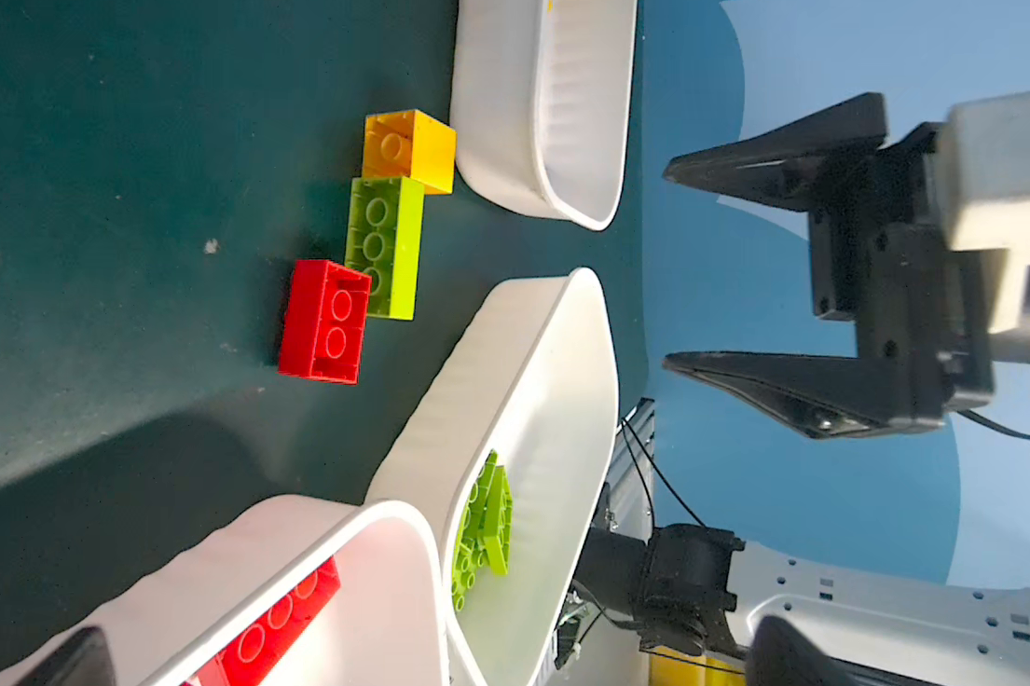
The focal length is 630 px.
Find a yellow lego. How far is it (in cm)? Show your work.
Pixel: (408, 143)
Endpoints: (365, 148), (454, 154)
Span in the image = √((454 − 365)² + (154 − 148)²) = 89 px
Actual span ≈ 4.6 cm
Distance from the camera = focal length × actual span ÷ span in the image = 630 × 4.6 ÷ 89 = 32.6 cm
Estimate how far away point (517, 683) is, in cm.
35.4
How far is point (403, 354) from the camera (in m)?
0.357
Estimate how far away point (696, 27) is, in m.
0.739
